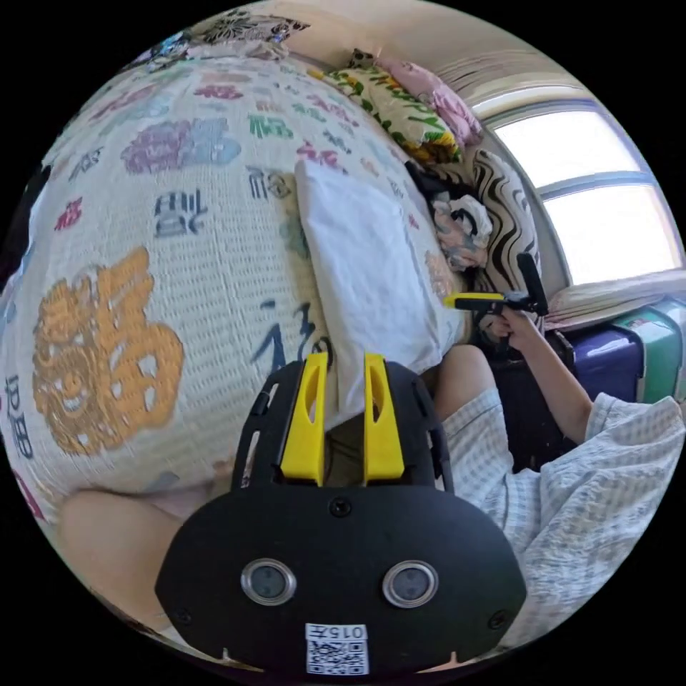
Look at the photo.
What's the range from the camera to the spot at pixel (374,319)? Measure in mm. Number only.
294
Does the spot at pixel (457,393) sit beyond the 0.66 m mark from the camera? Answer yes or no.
No
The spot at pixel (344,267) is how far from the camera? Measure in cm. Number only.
27.0
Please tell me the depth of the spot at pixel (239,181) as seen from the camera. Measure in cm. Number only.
18.6
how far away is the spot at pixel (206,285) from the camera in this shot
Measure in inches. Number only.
6.5
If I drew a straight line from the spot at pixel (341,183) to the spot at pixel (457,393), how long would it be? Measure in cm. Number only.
49.7
